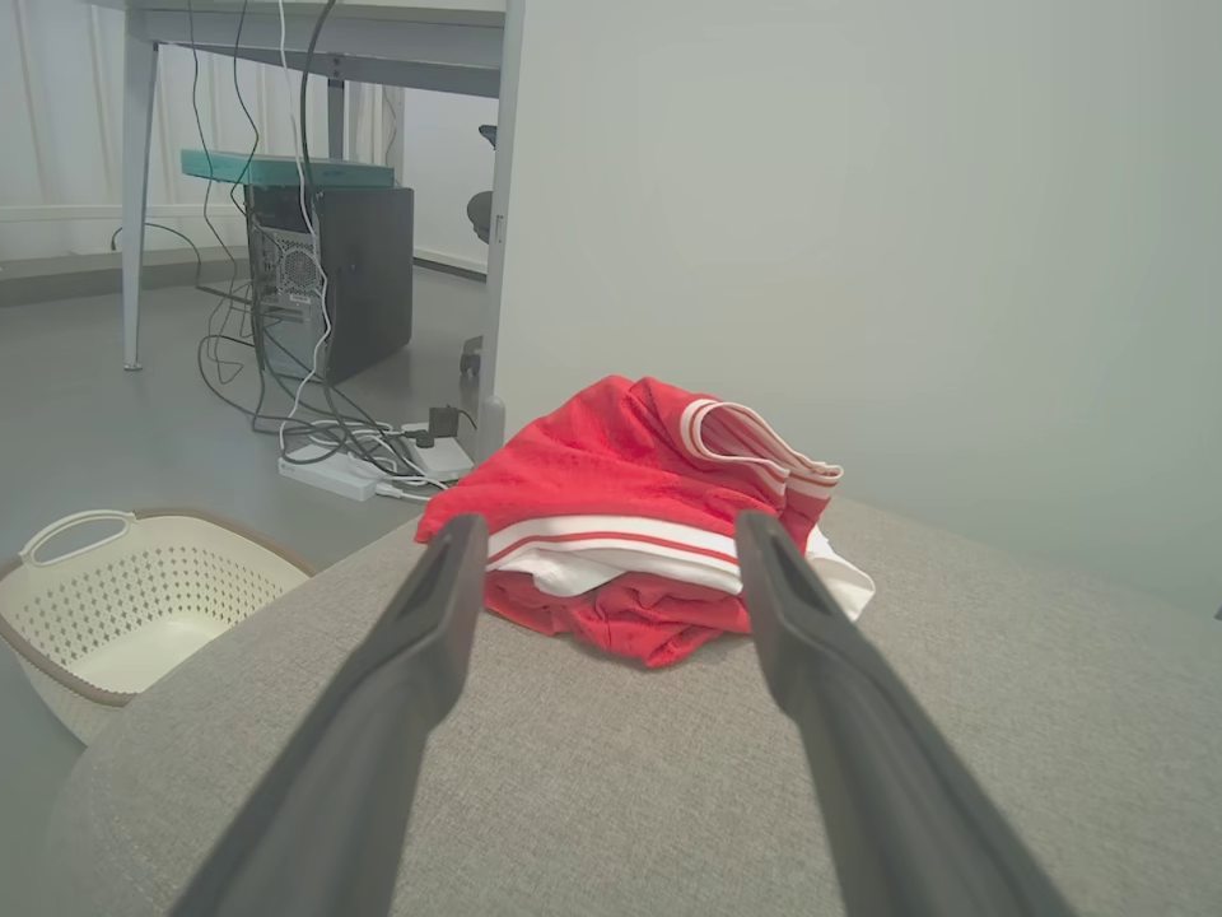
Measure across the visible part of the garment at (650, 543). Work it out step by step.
True size: about 12.5 cm
Edges: (618, 652), (695, 394)
Apparent size = sqrt((695 - 618)^2 + (652 - 394)^2) = 269 px
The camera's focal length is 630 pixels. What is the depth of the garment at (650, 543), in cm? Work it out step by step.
Depth = focal length * true size / apparent size = 630 * 12.5 / 269 = 29.3 cm
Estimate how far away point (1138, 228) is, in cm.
60.3
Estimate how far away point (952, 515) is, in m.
0.754
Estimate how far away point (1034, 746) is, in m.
0.275
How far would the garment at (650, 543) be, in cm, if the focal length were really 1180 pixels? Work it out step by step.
Depth = focal length * true size / apparent size = 1180 * 12.5 / 269 = 54.8 cm
